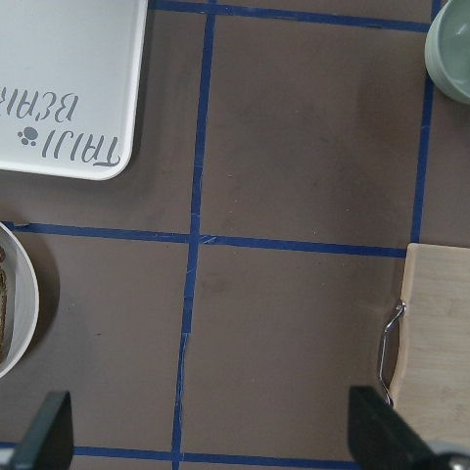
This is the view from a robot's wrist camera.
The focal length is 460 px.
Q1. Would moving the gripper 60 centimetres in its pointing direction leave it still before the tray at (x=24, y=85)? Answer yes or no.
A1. No

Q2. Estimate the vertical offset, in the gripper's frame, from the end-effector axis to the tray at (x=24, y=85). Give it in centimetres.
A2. Up by 17.5 centimetres

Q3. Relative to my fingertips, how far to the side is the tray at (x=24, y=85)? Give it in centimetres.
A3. Left by 16.4 centimetres

